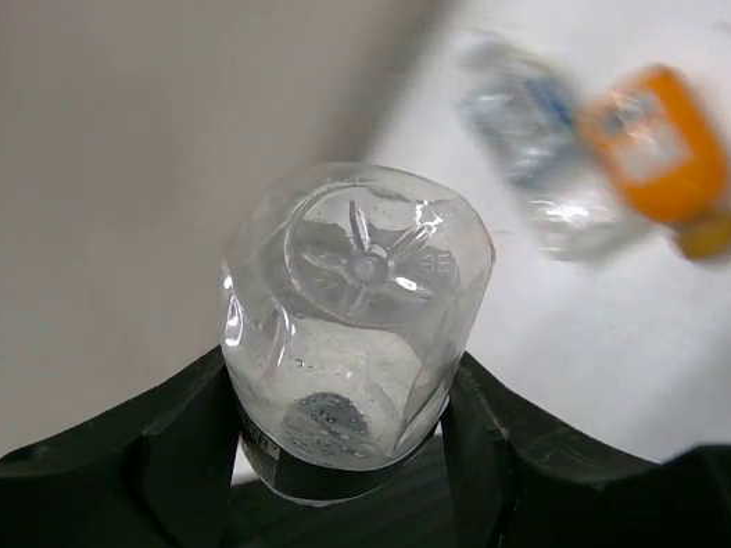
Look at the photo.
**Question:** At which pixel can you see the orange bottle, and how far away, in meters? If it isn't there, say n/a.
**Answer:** (656, 151), 0.347 meters

